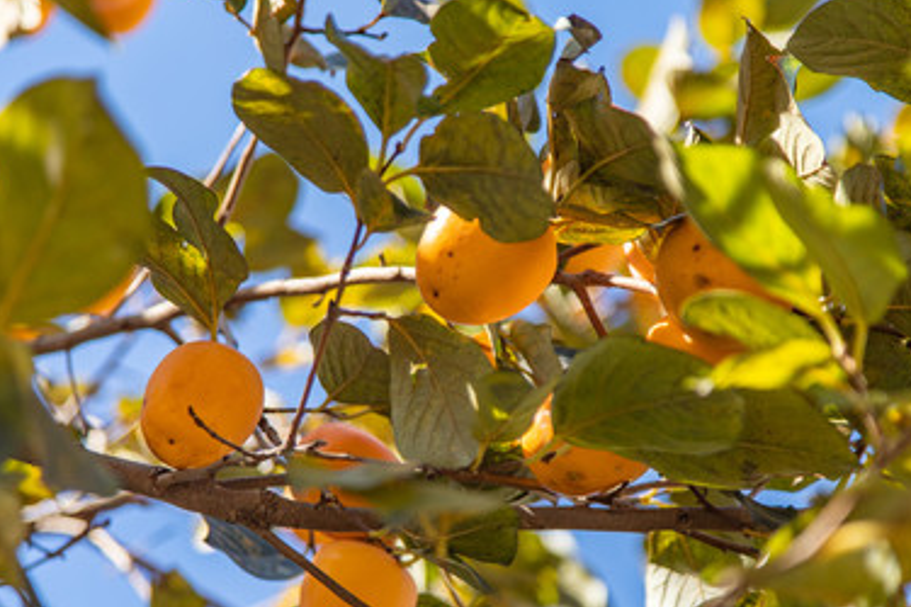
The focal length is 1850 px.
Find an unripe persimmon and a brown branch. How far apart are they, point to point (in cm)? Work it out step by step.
Unripe persimmon: pixel (482, 270), depth ≈ 91.6 cm
Brown branch: pixel (338, 518), depth ≈ 92.8 cm
Offset in the image plane ≈ 14.3 cm
Depth offset = 92.8 - 91.6 = 1.2 cm
Straight-line distance = √(offset in the image plane² + depth offset²) = √(14.3² + 1.2²) = 14.4 cm
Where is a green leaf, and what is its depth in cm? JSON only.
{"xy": [57, 205], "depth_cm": 61.3}
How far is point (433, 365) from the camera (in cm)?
98.3
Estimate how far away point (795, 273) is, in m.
0.72
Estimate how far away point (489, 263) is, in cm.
91.5
